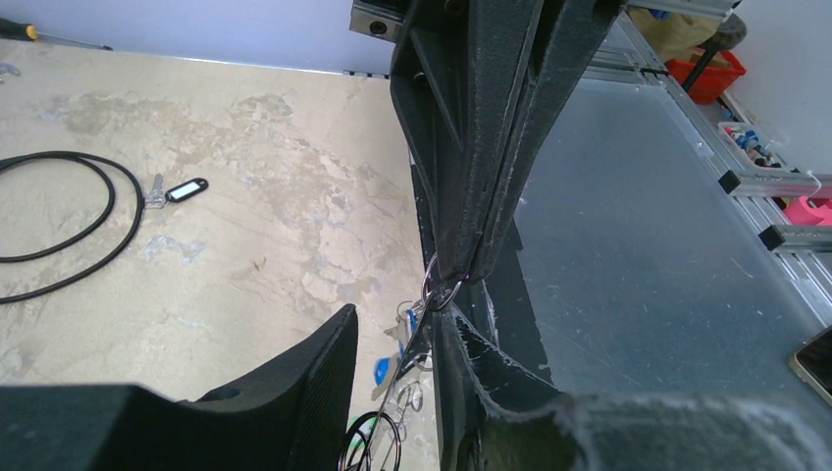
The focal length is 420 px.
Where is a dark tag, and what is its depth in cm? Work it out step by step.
Pixel: (176, 190)
Opposite edges: (167, 199), (206, 181)
Span in pixels = √((206 - 167)² + (199 - 181)²) = 43 px
Actual span ≈ 4.6 cm
Distance = focal length × actual span / span in pixels = 420 × 4.6 / 43 = 44.9 cm
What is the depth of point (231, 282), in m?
0.423
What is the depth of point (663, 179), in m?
0.658
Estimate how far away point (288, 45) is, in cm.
68.5
